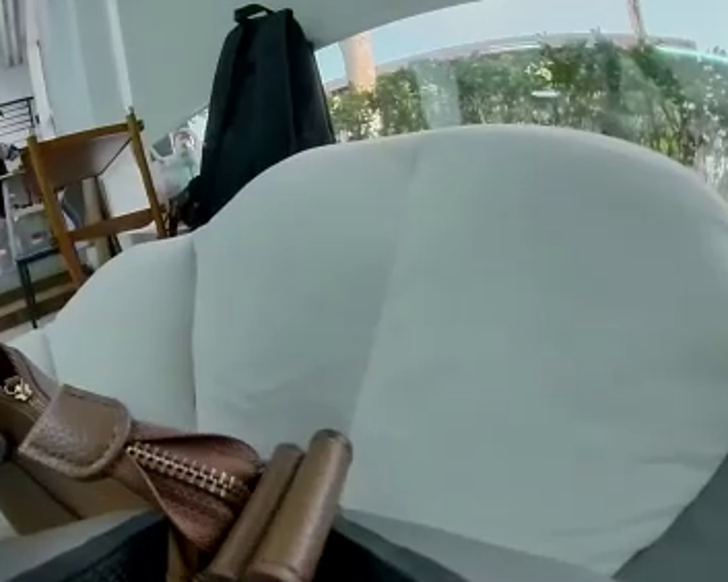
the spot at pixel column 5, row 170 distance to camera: 146.8 centimetres.
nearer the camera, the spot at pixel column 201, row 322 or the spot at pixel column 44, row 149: The spot at pixel column 201, row 322.
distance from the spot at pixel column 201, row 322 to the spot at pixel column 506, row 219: 27.3 centimetres.
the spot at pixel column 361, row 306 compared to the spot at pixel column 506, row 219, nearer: The spot at pixel column 506, row 219.
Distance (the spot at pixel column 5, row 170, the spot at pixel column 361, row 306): 331.0 centimetres.
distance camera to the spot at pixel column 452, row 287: 19.5 centimetres.
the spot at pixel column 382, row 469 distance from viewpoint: 18.7 centimetres.
